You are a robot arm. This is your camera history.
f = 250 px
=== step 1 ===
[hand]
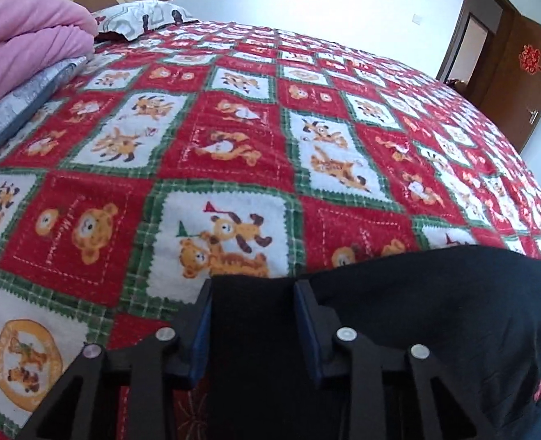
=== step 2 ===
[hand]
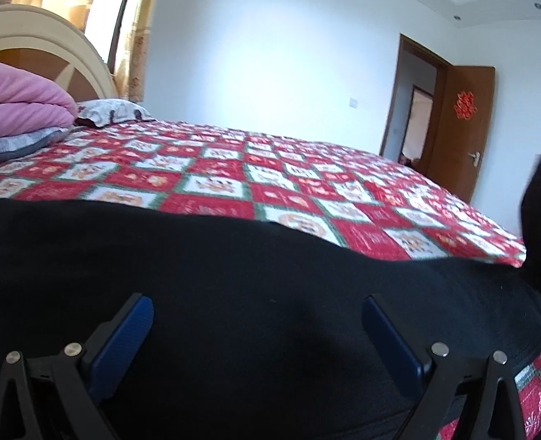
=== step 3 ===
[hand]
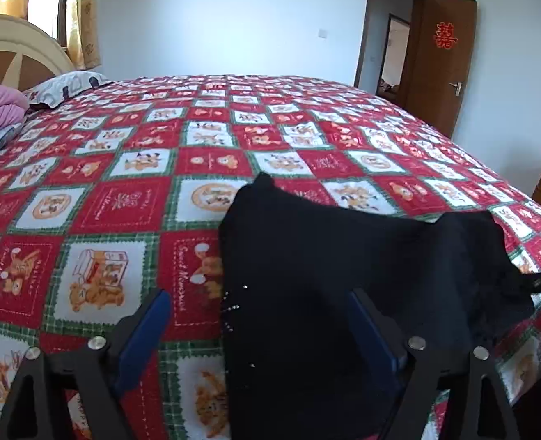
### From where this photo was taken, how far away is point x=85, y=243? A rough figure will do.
Point x=85, y=243 sits about 0.17 meters away.

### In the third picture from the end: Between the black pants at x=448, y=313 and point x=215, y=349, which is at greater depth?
That would be the black pants at x=448, y=313.

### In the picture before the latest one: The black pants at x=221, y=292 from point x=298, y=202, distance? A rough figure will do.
Straight line: 0.22 meters.

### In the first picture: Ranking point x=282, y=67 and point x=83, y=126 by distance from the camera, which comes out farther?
Point x=282, y=67 is the farther one.

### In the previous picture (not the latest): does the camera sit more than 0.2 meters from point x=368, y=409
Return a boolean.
false

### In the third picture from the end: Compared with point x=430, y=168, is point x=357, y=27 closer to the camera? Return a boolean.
false

